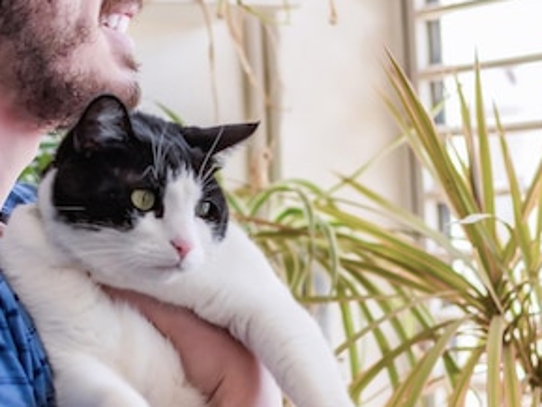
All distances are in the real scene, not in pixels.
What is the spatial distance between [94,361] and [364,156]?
4.87 ft

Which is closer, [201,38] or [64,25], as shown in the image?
[64,25]

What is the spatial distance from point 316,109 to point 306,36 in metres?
0.13

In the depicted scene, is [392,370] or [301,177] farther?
[301,177]

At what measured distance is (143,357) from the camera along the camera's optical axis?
114cm

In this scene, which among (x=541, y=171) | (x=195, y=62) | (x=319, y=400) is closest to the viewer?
(x=319, y=400)

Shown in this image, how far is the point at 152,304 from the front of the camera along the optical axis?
1.18m

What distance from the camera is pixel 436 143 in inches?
72.1

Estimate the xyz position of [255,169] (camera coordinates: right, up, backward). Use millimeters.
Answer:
(-27, 59, -2333)

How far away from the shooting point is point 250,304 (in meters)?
1.15

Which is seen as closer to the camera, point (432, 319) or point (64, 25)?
point (64, 25)

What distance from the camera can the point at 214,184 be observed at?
1.24m

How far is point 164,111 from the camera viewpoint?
2.28 m

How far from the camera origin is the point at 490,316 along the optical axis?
1827 millimetres

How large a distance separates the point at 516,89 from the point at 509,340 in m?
0.64

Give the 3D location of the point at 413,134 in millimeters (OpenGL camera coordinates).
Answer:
(222, 109, -2103)

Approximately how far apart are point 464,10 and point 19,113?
1.29 meters

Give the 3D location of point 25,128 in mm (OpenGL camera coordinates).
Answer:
(-228, 70, -1222)

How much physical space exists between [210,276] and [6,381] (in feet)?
0.87

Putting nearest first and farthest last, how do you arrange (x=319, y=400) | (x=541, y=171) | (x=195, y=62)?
(x=319, y=400)
(x=541, y=171)
(x=195, y=62)

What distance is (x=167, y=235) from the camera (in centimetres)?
113

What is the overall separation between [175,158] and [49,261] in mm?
143

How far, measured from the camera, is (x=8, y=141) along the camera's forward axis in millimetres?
1211
